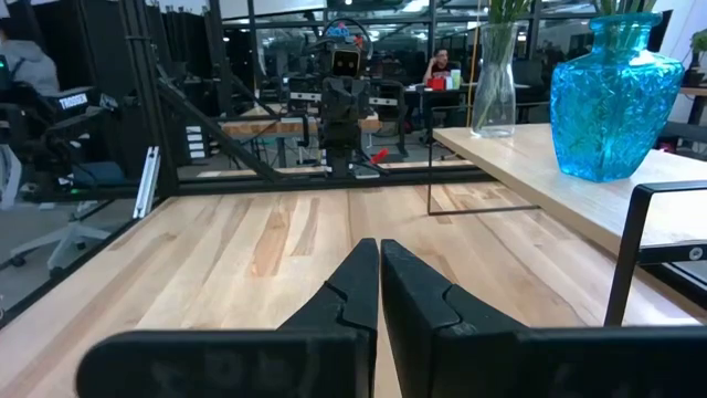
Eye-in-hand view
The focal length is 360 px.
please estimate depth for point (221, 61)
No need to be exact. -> 75 inches
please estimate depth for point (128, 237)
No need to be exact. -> 22 inches
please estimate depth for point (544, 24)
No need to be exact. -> 171 inches
